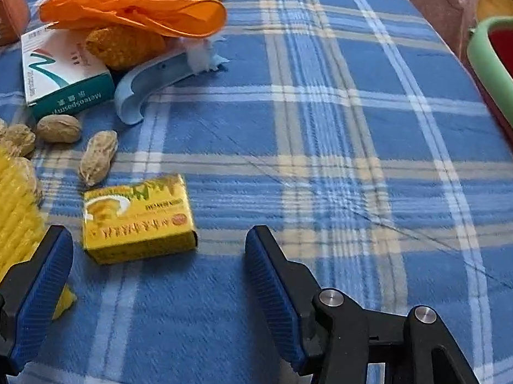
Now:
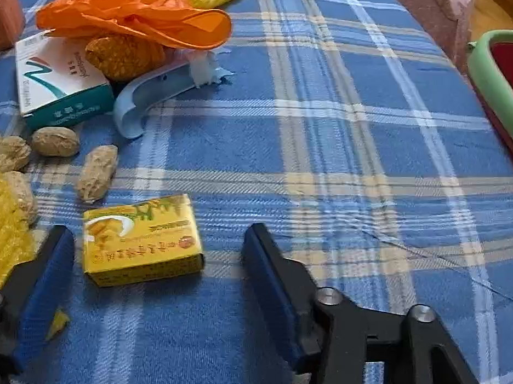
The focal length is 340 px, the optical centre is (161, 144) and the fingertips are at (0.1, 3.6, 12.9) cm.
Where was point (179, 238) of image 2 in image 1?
[172, 216]
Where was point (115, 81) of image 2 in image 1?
[115, 70]
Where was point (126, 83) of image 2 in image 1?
[126, 72]
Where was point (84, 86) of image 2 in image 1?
[86, 75]
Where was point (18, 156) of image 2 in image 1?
[23, 143]
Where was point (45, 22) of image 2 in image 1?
[47, 15]
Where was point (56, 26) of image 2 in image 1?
[59, 19]
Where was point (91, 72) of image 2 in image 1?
[93, 62]
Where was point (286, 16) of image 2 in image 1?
[284, 4]
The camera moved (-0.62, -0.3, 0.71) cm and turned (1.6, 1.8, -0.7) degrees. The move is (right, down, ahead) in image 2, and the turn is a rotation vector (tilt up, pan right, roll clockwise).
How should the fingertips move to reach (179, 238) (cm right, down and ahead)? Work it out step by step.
In image 1: (172, 216)
Lens distortion: small
With the camera's turn undone = (172, 216) rotated by (-1.6, -1.8, 0.7) degrees = (160, 226)
Shift in x = 160 - 179 = -19 px
Pixels from centre = 160 - 161 = -1 px
Depth = (focal length * move right - pixels from centre * move ahead) / shift = (340 * (-0.62) - (-1) * 0.71) / (-19) = (-210.8 - (-0.71)) / (-19) = -210.09 / (-19) = 11.1 cm
Right of the camera = (x - centre x) * depth / focal length = (179 - 161) * 11.1 / 340 = 0.6 cm
Down from the camera = (y - centre y) * depth / focal length = (238 - 144) * 11.1 / 340 = 3.1 cm
Offset = (right, down, depth) - fingertips = (0.6, 3.1, 11.1) - (0.1, 3.6, 12.9) = (0.5, -0.5, -1.8) cm
Would the fingertips close on that exact spot? yes
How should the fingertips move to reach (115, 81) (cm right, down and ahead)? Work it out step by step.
In image 1: (115, 70)
Lens distortion: small
With the camera's turn undone = (115, 70) rotated by (-1.6, -1.8, 0.7) degrees = (105, 79)
Shift in x = 105 - 115 = -10 px
Pixels from centre = 105 - 161 = -56 px
Depth = (focal length * move right - pixels from centre * move ahead) / shift = (340 * (-0.62) - (-56) * 0.71) / (-10) = (-210.8 - (-39.76)) / (-10) = -171.04 / (-10) = 17.1 cm
Right of the camera = (x - centre x) * depth / focal length = (115 - 161) * 17.1 / 340 = -2.3 cm
Down from the camera = (y - centre y) * depth / focal length = (81 - 144) * 17.1 / 340 = -3.2 cm
Offset = (right, down, depth) - fingertips = (-2.3, -3.2, 17.1) - (0.1, 3.6, 12.9) = (-2.4, -6.8, 4.2) cm
Would the fingertips close on that exact spot? no
